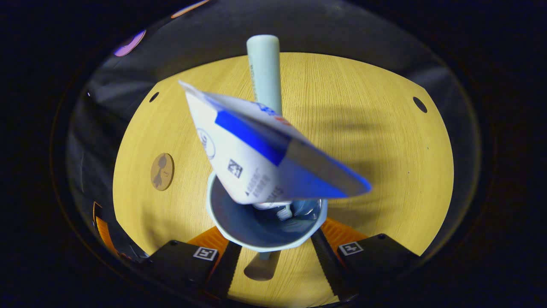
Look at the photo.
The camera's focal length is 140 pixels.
camera-to-spot at pixel (218, 75) minus camera-to-pale toothbrush handle @ (265, 73) (inches)? -> Approx. 8.5 in.
From the camera's point of view, is the wooden desktop @ (384, 171) or the round brown coaster @ (162, 171) farther away? -> The round brown coaster.
Estimate the distance from the camera to the spot at pixel (322, 241). (Unit: inches) -> Approx. 3.2 in.
distance from camera to the spot at pixel (304, 259) (inches)? -> Approx. 5.3 in.
What's the distance between the round brown coaster @ (162, 171) and the wooden desktop @ (384, 171) (inches)? -> Approx. 15.4 in.
How far from the camera would you say the spot at pixel (302, 237) is (inches)? -> Approx. 2.6 in.
